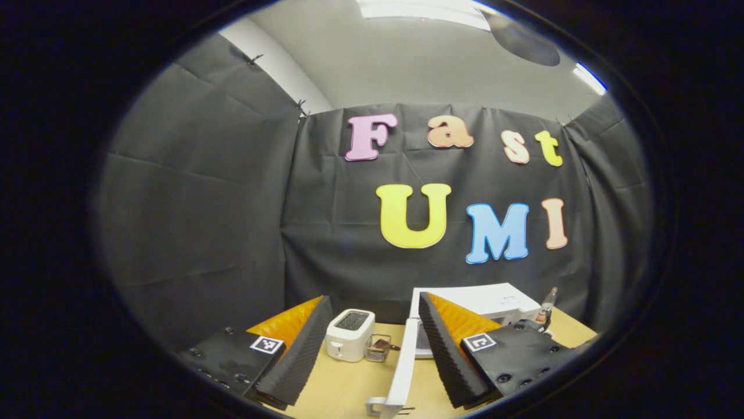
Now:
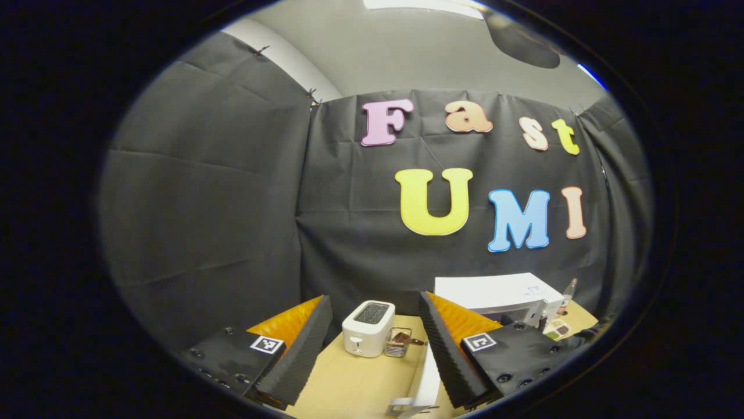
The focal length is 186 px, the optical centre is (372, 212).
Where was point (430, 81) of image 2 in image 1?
[419, 94]
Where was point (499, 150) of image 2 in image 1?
[479, 164]
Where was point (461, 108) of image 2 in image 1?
[444, 123]
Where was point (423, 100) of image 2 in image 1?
[407, 114]
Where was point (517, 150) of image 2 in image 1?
[497, 164]
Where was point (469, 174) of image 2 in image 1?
[448, 190]
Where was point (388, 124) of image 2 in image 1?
[372, 139]
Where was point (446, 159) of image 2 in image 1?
[426, 174]
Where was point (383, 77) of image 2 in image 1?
[373, 89]
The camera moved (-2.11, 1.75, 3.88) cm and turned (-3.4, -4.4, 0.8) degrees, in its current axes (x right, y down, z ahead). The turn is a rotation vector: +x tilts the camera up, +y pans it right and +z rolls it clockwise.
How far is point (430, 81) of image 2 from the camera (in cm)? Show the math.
Match in image 1: (419, 94)
Lens distortion: too large to triangulate
Estimated depth ≈ 177.0 cm
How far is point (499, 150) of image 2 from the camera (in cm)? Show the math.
Match in image 1: (479, 164)
Lens distortion: too large to triangulate
Estimated depth ≈ 71.2 cm
